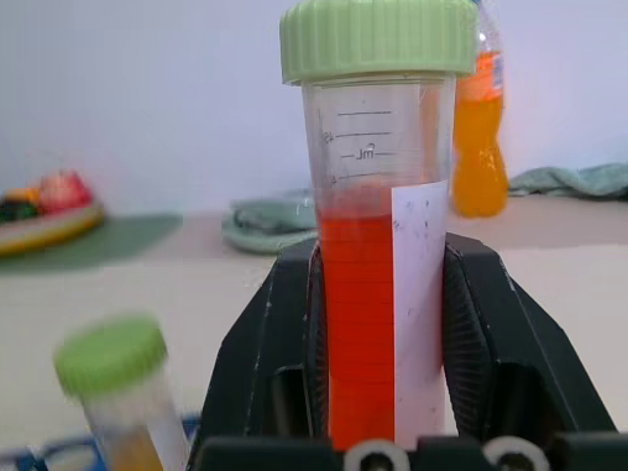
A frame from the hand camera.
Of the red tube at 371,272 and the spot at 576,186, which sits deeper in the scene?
the spot at 576,186
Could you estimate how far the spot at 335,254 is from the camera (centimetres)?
8.4 cm
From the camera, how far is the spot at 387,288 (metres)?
0.082 m
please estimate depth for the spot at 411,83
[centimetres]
7.7 cm
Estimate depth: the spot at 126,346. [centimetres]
15.6 cm
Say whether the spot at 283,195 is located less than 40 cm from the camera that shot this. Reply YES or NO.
NO
